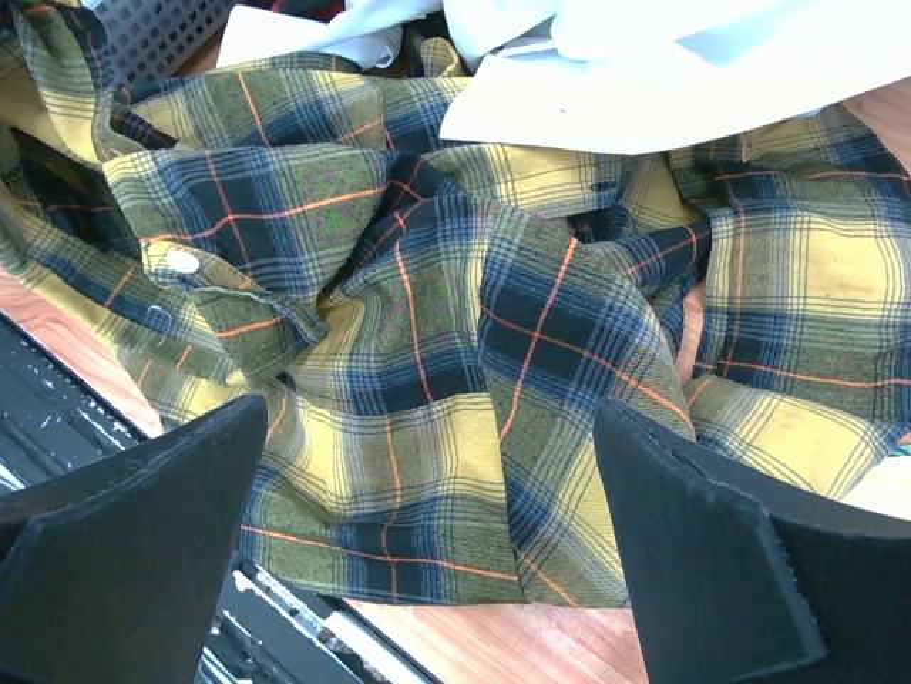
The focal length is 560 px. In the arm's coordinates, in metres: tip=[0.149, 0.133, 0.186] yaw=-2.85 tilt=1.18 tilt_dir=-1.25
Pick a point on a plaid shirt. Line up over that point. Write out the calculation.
Plaid shirt: at (266, 227)
Going straight down, the gripper lands at: (460, 462)
Offset right in the picture: about -0.082 m
Offset up in the picture: about 0.097 m
Picture right, in the arm's axes = (cos(yaw), sin(yaw)) = (cos(-2.85), sin(-2.85)) = (-0.958, -0.287)
Picture up, in the arm's axes = (-sin(yaw), cos(yaw)) = (0.287, -0.958)
Move = offset right * picture right + offset up * picture up = -0.082 * (-0.958, -0.287) + 0.097 * (0.287, -0.958) = (0.106, -0.069) m
Goal = tip + move = (0.149, 0.133) + (0.106, -0.069) = (0.255, 0.064) m
Length of the move = sqrt(0.106^2 + (-0.069)^2) = 0.126 m
Lined up to begin with (within 0.02 m)? 0.126 >= 0.02, so no
